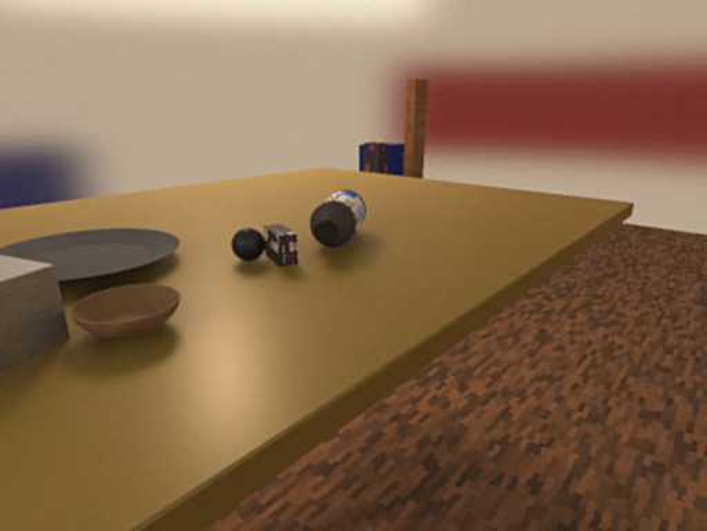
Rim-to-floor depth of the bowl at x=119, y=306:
0.019 m
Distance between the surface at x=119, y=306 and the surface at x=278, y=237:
0.198 m
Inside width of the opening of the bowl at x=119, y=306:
0.085 m
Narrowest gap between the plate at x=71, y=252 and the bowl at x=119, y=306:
0.073 m
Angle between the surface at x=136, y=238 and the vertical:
71 degrees
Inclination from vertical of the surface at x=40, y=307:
0 degrees
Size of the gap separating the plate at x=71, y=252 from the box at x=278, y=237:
0.109 m
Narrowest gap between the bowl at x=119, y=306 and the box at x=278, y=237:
0.159 m
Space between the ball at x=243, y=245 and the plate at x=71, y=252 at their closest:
0.069 m
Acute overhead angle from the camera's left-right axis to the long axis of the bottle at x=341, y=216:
80 degrees
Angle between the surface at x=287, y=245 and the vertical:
0 degrees
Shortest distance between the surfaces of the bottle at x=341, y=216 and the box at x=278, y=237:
0.031 m
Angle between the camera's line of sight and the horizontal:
19 degrees
